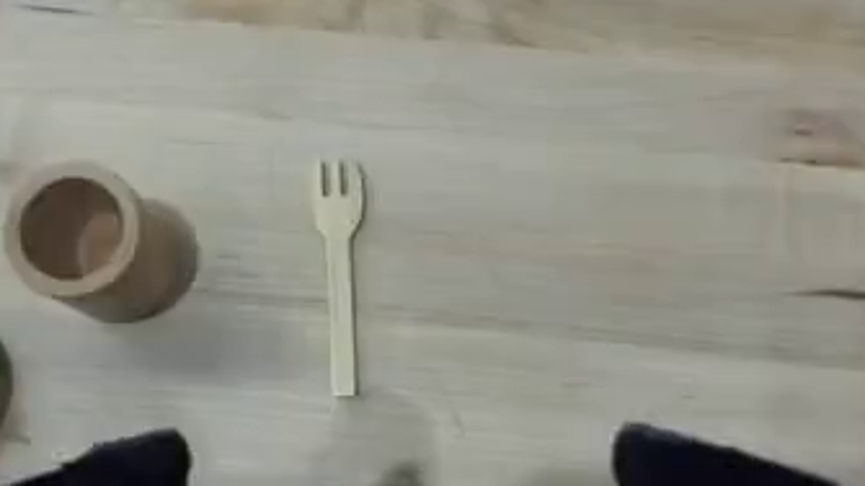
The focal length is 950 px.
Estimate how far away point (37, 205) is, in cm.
39.8
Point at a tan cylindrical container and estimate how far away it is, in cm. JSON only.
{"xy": [58, 228], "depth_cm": 41.5}
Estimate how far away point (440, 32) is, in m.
0.448
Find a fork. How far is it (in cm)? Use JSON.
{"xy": [339, 177], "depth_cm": 44.1}
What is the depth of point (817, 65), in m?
0.435
